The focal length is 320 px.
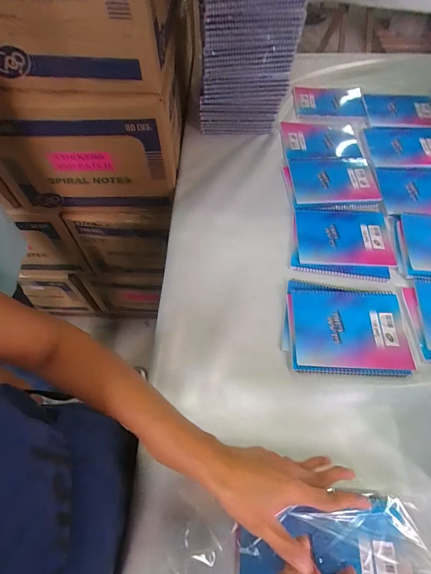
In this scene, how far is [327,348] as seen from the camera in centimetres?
56.1

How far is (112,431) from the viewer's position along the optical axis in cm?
49.0

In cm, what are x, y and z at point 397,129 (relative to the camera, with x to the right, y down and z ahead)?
(51.6, -44.8, 91.5)

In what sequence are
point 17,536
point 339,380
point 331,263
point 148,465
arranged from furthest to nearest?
point 331,263 > point 339,380 > point 148,465 > point 17,536

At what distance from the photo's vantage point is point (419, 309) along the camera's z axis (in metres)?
0.62

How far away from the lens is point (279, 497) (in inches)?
11.77

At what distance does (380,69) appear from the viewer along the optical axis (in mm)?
1189

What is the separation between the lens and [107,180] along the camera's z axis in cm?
78.4

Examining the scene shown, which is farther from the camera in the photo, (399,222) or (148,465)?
(399,222)

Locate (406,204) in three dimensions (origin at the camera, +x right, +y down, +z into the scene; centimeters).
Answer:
(44.4, -19.3, 75.2)

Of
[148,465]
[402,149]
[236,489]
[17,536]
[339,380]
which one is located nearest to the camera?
[17,536]

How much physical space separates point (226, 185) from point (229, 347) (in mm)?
420

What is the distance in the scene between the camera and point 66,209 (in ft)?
2.84

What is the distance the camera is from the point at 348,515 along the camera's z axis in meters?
0.39

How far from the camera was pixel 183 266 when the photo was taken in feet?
2.16

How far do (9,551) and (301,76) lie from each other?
129.1 centimetres

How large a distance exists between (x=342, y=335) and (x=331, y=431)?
164 millimetres

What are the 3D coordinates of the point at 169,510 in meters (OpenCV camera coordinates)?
(-0.063, 0.307, 0.443)

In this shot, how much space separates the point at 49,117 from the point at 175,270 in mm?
401

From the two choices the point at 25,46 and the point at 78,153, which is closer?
the point at 25,46

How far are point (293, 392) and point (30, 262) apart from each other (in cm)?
97.4

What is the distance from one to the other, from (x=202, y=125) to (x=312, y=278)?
0.53m

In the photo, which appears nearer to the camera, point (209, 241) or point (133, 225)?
point (209, 241)
